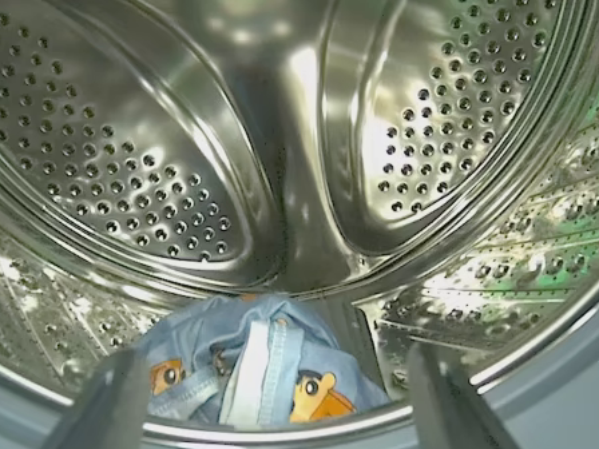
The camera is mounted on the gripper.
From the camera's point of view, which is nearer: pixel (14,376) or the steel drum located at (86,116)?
Pixel (14,376)
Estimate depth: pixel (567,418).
About 8.1 inches
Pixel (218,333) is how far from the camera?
About 13.1 inches
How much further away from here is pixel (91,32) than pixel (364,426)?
About 7.1 inches
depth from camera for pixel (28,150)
About 18.4 inches
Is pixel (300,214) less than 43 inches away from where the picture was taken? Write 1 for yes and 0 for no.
1
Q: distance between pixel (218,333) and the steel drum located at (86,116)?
About 8.4 inches
